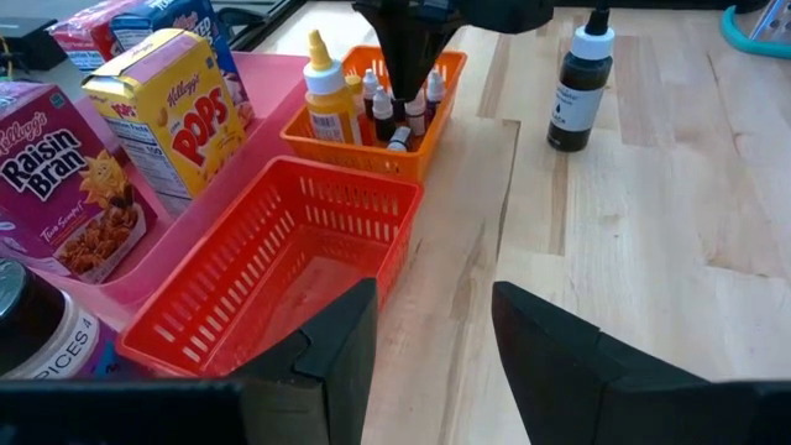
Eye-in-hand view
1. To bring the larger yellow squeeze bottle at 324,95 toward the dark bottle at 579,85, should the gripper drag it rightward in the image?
yes
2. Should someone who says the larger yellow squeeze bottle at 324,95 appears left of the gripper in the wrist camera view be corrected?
no
